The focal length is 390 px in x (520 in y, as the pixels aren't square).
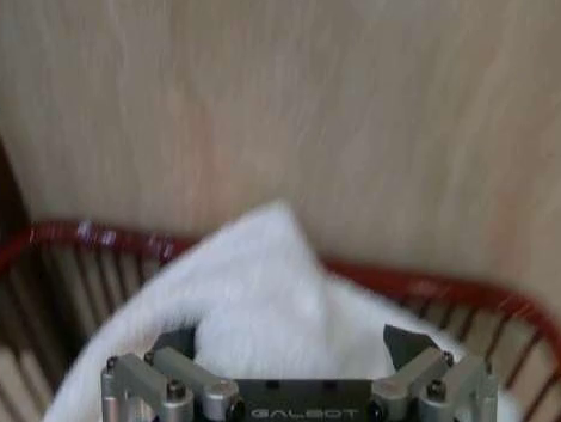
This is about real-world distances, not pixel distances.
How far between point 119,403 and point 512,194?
255 millimetres

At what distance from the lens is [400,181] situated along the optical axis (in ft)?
0.869

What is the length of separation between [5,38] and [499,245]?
1.164 feet

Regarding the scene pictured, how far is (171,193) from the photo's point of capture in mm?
289

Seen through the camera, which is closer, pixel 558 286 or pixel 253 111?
pixel 253 111

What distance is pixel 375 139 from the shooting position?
253 mm

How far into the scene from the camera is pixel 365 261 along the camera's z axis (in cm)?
30.1

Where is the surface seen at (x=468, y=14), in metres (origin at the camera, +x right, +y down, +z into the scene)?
(0.103, -0.081, 0.213)

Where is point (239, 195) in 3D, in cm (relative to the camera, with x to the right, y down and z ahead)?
(-3.0, -0.8, 28.3)

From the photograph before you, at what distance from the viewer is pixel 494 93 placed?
0.760ft

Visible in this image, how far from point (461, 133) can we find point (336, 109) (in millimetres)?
80

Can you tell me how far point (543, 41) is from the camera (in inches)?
8.47

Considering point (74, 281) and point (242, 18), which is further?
point (74, 281)

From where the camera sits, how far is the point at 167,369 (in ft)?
0.482

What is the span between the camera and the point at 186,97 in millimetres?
252

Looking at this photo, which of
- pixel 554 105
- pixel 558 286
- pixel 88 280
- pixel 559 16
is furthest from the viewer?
pixel 88 280

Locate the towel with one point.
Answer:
[269,273]

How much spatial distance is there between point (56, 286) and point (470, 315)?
35.0 cm
